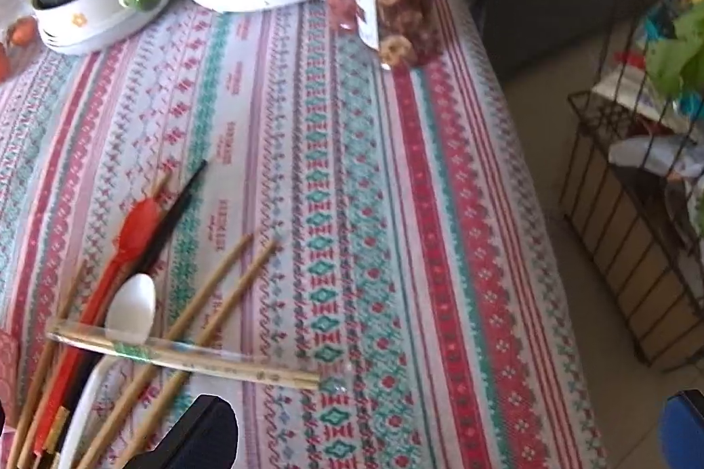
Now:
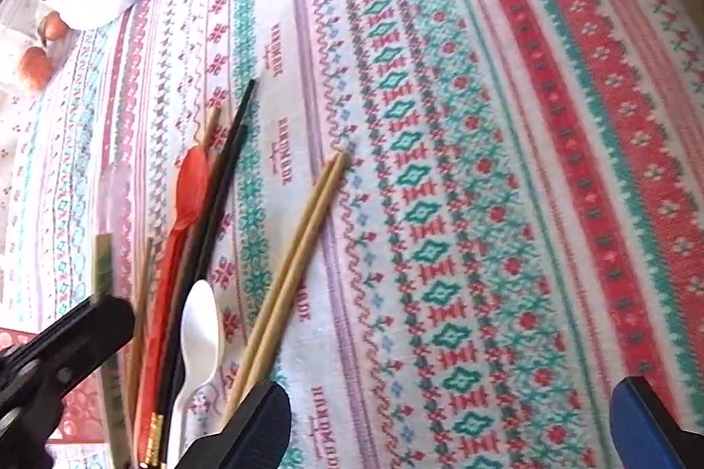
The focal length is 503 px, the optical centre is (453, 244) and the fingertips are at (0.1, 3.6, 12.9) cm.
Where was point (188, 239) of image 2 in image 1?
[121, 270]
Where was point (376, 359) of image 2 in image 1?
[270, 393]
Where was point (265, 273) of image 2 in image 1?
[187, 313]
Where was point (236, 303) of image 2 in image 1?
[159, 332]
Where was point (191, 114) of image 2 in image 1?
[142, 169]
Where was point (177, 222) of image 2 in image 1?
[117, 253]
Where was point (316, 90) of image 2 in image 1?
[255, 186]
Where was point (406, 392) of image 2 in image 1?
[291, 421]
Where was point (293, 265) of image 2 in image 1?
[216, 315]
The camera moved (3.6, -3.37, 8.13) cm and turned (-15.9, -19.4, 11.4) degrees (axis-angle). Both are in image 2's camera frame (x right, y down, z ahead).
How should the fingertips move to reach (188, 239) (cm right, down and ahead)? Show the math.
Same point in image 1: (121, 270)
Lens distortion: too large to triangulate
Depth ≈ 25.7 cm
Right of the camera ≈ -15.1 cm
Down from the camera ≈ -0.3 cm
Offset = (right, down, depth) - fingertips = (-15.1, -0.3, 25.7) - (0.1, 3.6, 12.9) = (-15.2, -3.9, 12.8) cm
Between the fingers? no
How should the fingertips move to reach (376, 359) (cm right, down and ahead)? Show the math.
Same point in image 1: (270, 393)
Lens distortion: too large to triangulate
Depth ≈ 21.0 cm
Right of the camera = (x - centre x) * depth / focal length = (376 - 453) * 21.0 / 503 = -3.2 cm
Down from the camera = (y - centre y) * depth / focal length = (359 - 244) * 21.0 / 503 = 4.8 cm
Offset = (right, down, depth) - fingertips = (-3.2, 4.8, 21.0) - (0.1, 3.6, 12.9) = (-3.3, 1.2, 8.1) cm
Between the fingers? no
